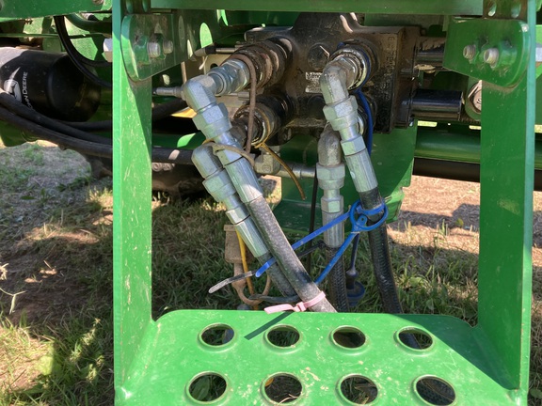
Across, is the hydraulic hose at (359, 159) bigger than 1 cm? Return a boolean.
True

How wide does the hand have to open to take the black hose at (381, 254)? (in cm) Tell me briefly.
Side to side, the width of the black hose at (381, 254) is about 2.1 cm.

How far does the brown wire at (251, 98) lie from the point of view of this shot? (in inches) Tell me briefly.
The distance between the lens and the brown wire at (251, 98) is 36.8 in.

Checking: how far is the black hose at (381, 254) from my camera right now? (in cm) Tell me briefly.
The camera is separated from the black hose at (381, 254) by 104.1 cm.

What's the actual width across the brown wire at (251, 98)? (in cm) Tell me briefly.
The physical width of the brown wire at (251, 98) comes out to 0.6 cm.

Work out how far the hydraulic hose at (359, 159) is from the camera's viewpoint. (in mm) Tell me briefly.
Along the camera's viewing axis, the hydraulic hose at (359, 159) is 935 mm out.

